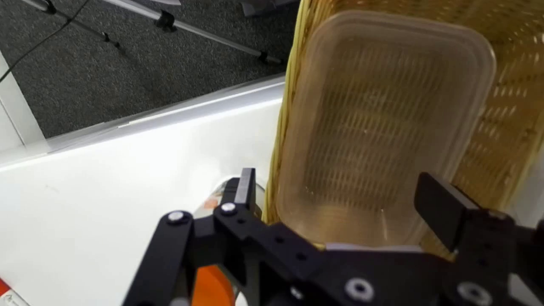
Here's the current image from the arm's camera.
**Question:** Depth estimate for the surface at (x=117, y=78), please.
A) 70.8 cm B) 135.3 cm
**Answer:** B

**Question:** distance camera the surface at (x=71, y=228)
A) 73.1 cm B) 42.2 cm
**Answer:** B

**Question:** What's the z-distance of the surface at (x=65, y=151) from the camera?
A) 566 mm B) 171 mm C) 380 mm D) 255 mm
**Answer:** C

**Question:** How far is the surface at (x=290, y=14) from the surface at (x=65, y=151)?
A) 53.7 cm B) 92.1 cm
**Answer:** B

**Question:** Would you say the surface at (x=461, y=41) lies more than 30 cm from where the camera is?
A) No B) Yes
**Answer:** A

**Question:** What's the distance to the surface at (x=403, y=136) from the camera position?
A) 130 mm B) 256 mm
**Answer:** B

